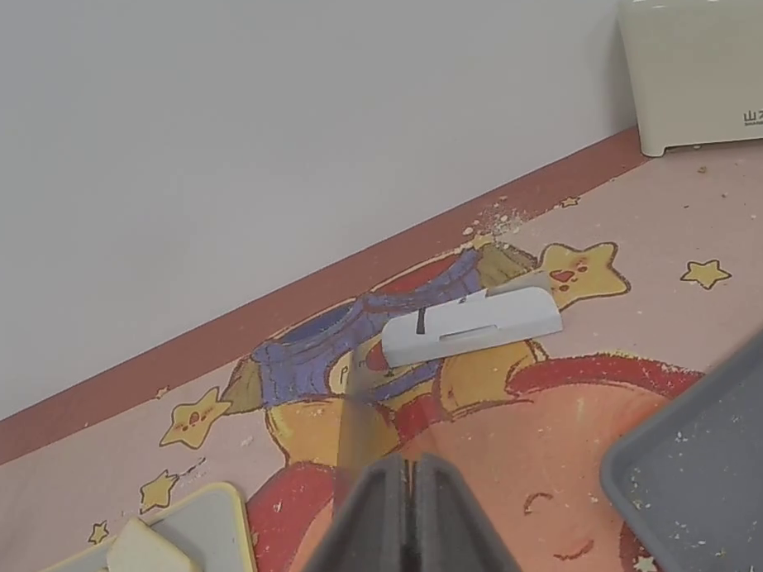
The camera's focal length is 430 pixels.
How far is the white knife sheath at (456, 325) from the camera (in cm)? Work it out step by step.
True span ≈ 11.3 cm
Endpoints: (382, 342), (555, 304)
Span in the image = √((555 − 382)² + (342 − 304)²) = 177 px
Distance = focal length × true span ÷ span in the image = 430 × 11.3 ÷ 177 = 27.5 cm
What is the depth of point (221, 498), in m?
0.22
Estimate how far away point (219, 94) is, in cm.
36.3
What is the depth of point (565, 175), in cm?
42.5
